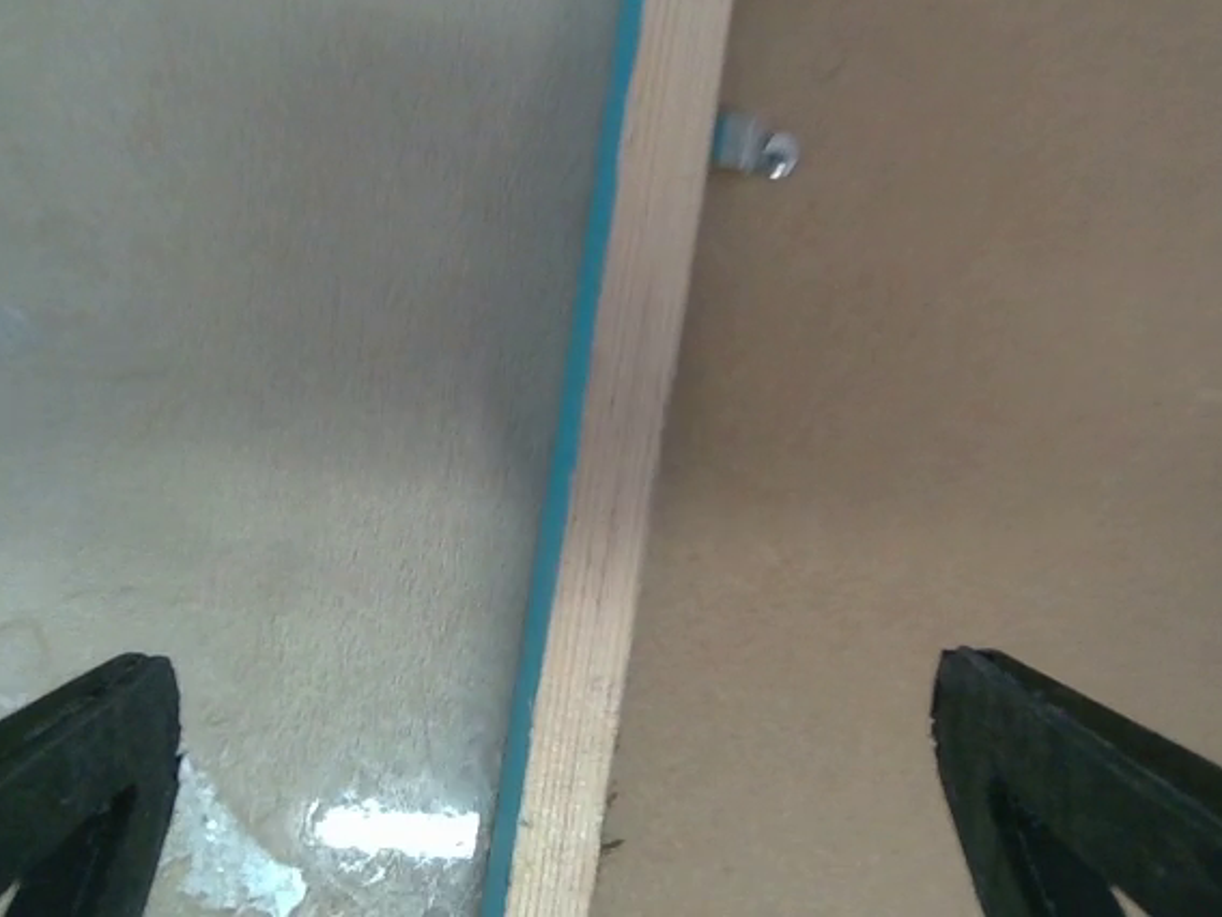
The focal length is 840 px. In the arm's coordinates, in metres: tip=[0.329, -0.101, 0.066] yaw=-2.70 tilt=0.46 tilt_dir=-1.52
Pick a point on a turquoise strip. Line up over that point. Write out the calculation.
Turquoise strip: at (564, 463)
Spot straight below the gripper: (499, 585)
Gap right in the picture ≈ 0.010 m
Gap up in the picture ≈ 0.023 m
Picture right, in the arm's axes = (cos(yaw), sin(yaw)) = (cos(-2.70), sin(-2.70)) = (-0.904, -0.427)
Picture up, in the arm's axes = (-sin(yaw), cos(yaw)) = (0.427, -0.904)
Move = gap right × picture right + gap up × picture up = 0.010 × (-0.904, -0.427) + 0.023 × (0.427, -0.904) = (0.001, -0.025) m
Goal = tip + move = (0.329, -0.101) + (0.001, -0.025) = (0.330, -0.126) m
Length of the move = √(0.001² + (-0.025)²) = 0.025 m
Already lined up (within 0.02 m)? 0.025 ≥ 0.02, so no
